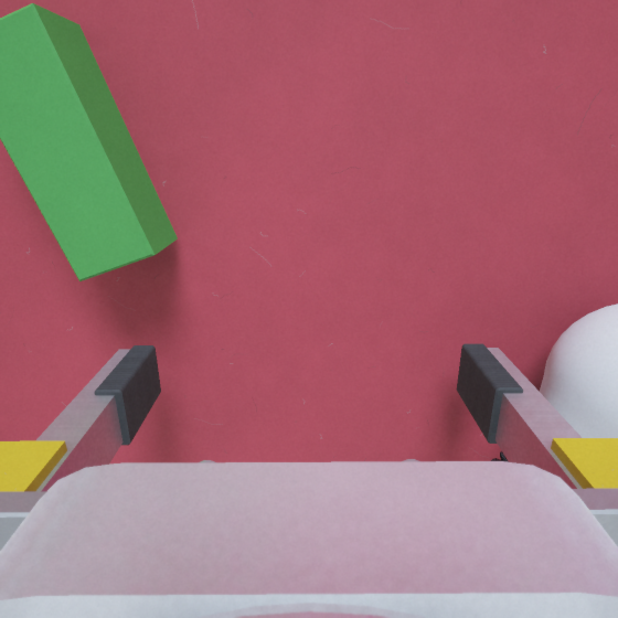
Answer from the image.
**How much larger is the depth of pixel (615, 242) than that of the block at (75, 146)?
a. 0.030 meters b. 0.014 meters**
a.

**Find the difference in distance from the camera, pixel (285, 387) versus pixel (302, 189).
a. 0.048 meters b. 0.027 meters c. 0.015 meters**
b.

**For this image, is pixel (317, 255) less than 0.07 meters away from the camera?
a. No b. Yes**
a.

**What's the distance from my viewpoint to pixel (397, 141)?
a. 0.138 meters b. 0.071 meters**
a.

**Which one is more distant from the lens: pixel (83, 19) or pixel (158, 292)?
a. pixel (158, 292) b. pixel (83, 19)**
a.

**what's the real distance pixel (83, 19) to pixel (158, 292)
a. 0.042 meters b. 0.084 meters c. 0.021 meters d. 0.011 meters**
b.

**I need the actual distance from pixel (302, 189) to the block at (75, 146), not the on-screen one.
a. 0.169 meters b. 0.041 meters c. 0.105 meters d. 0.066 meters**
d.

